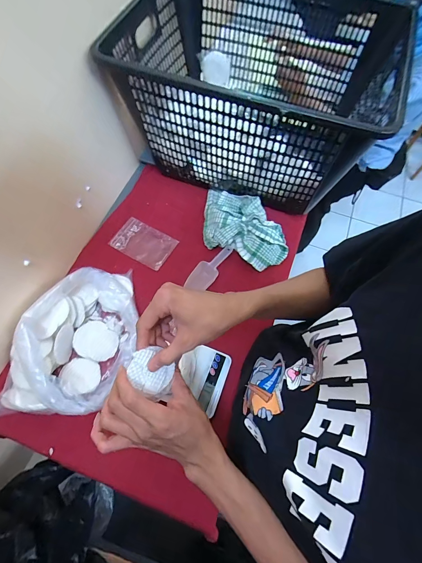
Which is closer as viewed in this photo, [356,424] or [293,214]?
[356,424]

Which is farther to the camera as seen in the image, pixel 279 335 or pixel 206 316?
pixel 279 335

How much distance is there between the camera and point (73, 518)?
25.76 inches

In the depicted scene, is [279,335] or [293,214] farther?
[293,214]

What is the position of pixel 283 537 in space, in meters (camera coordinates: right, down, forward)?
(0.085, 0.299, 0.331)

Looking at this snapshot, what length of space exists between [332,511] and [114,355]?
475mm

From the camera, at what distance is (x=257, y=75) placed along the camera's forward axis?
0.811 m

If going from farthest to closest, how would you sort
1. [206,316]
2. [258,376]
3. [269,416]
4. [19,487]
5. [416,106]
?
[416,106], [19,487], [258,376], [269,416], [206,316]

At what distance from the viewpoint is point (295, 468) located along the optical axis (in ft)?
0.988

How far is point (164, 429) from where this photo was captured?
32.7 cm

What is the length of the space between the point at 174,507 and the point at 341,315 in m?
0.466

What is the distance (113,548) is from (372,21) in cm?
134.2

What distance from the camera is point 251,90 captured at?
0.857m

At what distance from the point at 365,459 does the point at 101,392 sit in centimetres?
45.9

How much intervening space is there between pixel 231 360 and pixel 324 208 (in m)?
0.976

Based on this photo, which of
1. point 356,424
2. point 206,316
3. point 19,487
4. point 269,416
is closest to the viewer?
point 356,424

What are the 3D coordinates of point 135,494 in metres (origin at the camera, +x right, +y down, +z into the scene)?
(-0.134, 0.379, 0.506)

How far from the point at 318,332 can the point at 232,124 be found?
41.7cm

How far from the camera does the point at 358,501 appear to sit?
0.220m

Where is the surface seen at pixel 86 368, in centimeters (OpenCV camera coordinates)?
(-25.5, 17.8, 58.0)

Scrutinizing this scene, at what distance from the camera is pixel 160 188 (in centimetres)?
80.0

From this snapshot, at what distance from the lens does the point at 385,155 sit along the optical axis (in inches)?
36.17

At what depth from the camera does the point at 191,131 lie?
591 mm
